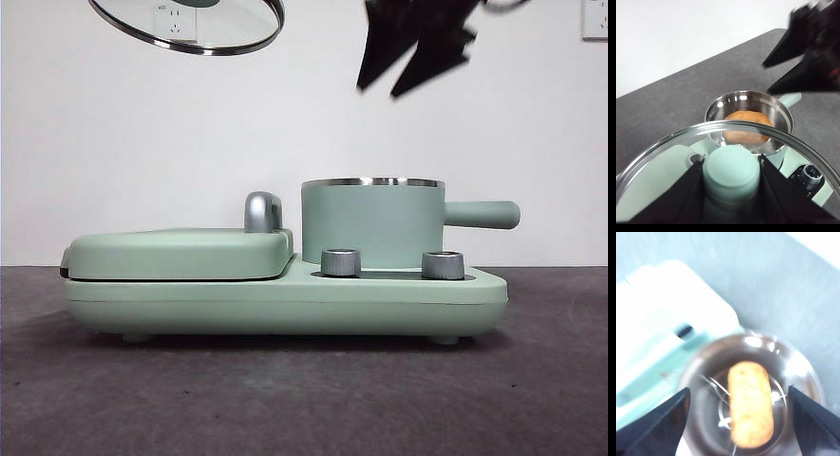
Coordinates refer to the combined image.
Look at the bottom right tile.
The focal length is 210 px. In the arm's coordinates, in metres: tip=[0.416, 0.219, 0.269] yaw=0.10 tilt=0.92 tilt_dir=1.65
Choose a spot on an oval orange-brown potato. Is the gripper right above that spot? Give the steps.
Oval orange-brown potato: at (749, 404)
Spot straight below the gripper: (735, 427)
Gap right in the picture ≈ 0.014 m
Gap up in the picture ≈ 0.022 m
Picture right, in the arm's axes = (cos(yaw), sin(yaw)) = (cos(0.10), sin(0.10)) = (0.995, 0.100)
Picture up, in the arm's axes = (-sin(yaw), cos(yaw)) = (-0.100, 0.995)
Move = gap right × picture right + gap up × picture up = 0.014 × (0.995, 0.100) + 0.022 × (-0.100, 0.995) = (0.012, 0.023) m
Goal = tip + move = (0.416, 0.219) + (0.012, 0.023) = (0.428, 0.242) m
Distance to move = √(0.012² + 0.023²) = 0.026 m
Lined up (within 0.02 m)? 0.026 ≥ 0.02, so no
